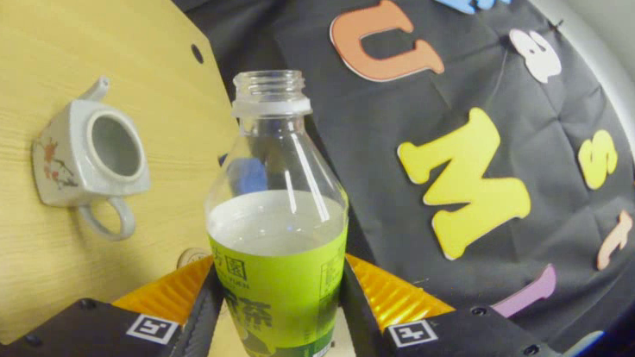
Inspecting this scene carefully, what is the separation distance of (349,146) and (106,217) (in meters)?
0.590

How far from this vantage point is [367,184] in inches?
26.54

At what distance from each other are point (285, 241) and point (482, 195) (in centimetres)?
70.7

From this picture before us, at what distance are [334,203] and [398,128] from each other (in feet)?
2.102

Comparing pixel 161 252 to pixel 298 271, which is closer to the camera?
pixel 298 271

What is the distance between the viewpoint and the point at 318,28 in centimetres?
76.3

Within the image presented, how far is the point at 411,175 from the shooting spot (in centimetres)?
67.3

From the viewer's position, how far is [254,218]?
10.2 cm

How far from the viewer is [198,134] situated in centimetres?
47.1

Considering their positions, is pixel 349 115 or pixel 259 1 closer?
pixel 349 115

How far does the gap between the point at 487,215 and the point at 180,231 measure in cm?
69.8

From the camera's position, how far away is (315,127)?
2.330ft

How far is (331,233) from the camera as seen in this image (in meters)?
0.109

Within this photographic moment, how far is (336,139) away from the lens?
701 millimetres

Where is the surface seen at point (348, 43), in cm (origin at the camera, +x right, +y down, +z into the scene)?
(10.7, -46.2, 75.2)

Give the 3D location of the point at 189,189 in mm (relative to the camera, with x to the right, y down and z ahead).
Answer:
(-177, 22, 358)
